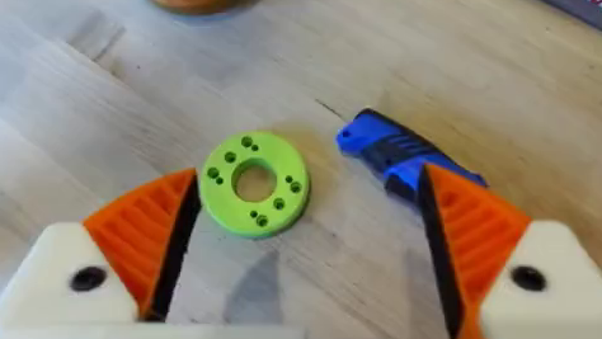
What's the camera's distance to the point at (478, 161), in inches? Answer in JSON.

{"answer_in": 16.0}

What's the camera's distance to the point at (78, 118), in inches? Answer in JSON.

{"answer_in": 16.6}

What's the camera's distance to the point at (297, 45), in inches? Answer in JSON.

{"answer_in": 17.5}

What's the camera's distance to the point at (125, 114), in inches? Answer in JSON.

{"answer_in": 16.6}

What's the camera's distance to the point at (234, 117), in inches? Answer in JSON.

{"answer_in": 16.6}

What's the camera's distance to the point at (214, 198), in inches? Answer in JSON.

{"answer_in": 14.8}

